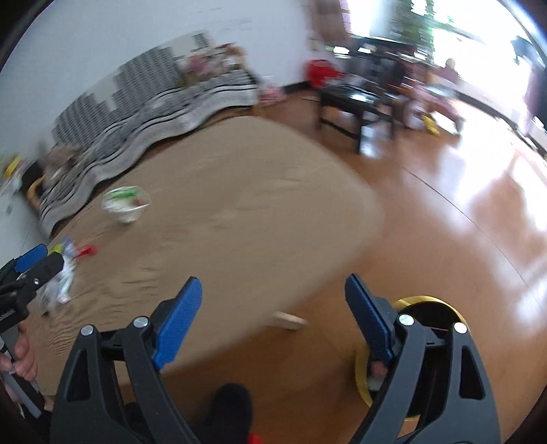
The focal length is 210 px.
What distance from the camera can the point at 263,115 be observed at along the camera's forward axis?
1.604 m

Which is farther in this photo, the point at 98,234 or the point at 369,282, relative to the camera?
the point at 369,282

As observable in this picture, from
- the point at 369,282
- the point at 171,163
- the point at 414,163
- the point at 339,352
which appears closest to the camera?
the point at 171,163

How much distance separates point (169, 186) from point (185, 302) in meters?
0.346

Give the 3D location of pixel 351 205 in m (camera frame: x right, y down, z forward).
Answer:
(0.097, -0.023, 0.253)

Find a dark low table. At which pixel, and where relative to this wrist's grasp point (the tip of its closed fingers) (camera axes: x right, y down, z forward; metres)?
(356, 102), offset (0.412, -0.650, 0.747)

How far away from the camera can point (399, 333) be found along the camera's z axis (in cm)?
6.4

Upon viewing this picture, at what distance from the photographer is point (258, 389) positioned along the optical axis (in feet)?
1.525

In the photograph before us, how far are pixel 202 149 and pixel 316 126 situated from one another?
106.0 cm

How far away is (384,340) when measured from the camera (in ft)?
0.206

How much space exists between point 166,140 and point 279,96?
4.108 ft

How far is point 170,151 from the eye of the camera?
48.6 cm

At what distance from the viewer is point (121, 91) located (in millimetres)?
998

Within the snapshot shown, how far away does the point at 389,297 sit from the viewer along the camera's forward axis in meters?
0.557

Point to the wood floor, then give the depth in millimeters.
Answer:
(444, 219), 668 millimeters

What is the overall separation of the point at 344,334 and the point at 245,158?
0.536 m

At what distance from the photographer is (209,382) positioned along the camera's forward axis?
48.7 cm

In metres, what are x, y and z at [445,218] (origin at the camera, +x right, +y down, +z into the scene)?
(0.726, -0.024, 0.668)

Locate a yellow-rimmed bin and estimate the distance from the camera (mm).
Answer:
(434, 304), 304 mm

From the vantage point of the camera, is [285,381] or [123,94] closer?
[285,381]

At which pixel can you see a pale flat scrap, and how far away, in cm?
[291, 320], 51.6 cm
